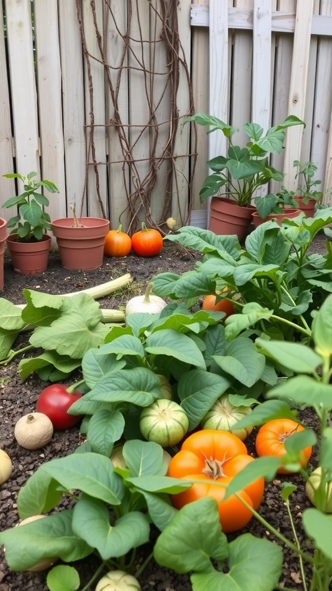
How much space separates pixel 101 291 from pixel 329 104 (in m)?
2.90

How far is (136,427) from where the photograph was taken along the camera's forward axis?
145cm

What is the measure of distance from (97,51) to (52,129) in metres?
0.65

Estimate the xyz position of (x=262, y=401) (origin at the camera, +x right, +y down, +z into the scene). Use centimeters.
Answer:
(33, 37, 166)

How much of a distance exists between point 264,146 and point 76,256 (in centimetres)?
149

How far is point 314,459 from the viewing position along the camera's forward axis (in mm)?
1472

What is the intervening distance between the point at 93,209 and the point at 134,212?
1.10ft

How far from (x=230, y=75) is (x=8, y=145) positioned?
1844 millimetres

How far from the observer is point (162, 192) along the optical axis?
388 cm

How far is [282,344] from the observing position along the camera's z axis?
0.75 metres

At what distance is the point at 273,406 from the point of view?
835 millimetres

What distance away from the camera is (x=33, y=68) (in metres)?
3.18

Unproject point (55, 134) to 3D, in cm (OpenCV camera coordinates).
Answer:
(-77, -111, 334)

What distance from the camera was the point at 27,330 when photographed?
2.21 metres

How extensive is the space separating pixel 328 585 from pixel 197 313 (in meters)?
0.82

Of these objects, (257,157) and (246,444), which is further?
(257,157)

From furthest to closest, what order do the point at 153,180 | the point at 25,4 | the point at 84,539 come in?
1. the point at 153,180
2. the point at 25,4
3. the point at 84,539

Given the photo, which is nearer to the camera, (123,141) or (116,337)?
(116,337)

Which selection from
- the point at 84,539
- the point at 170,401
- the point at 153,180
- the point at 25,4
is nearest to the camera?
the point at 84,539

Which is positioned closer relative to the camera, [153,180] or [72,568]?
[72,568]

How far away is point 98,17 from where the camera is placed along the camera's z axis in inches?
132

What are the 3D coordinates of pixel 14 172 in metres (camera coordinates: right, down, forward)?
(-1.05, -0.85, 3.33)

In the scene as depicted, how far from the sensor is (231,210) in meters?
3.68
